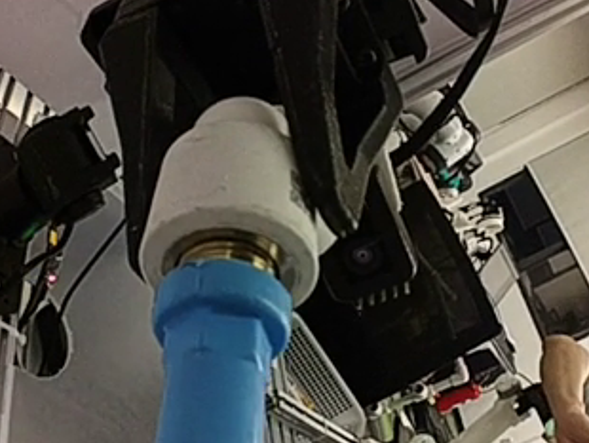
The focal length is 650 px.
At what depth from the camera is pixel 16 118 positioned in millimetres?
673

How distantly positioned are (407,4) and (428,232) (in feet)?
5.097

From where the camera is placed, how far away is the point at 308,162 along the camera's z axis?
0.138 metres

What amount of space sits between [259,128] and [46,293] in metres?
0.522

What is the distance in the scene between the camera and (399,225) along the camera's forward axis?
0.794 ft

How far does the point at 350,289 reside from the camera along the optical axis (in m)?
0.246

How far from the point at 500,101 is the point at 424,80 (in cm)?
503.6

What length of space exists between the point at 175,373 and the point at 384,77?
0.117 metres

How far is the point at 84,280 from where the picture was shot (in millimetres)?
675

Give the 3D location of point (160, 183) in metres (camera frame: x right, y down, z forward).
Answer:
(-0.029, -0.008, 0.137)

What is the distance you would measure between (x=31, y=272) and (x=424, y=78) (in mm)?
482

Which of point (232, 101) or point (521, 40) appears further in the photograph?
point (521, 40)

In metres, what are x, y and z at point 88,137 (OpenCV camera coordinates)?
(-0.170, -0.069, 0.513)

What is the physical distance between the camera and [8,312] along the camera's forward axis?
541 millimetres

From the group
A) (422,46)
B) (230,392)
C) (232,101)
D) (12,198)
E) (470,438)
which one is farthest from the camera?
(470,438)

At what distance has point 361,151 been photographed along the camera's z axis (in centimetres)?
16.4

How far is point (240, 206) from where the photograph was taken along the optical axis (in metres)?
0.122

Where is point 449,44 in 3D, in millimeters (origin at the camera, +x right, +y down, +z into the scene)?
(181, -208, 727)

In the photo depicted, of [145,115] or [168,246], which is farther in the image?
[145,115]

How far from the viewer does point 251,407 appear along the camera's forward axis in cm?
10.7

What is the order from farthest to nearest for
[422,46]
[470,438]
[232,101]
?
[470,438] > [422,46] > [232,101]

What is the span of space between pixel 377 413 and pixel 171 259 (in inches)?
70.17

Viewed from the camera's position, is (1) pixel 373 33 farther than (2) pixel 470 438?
No
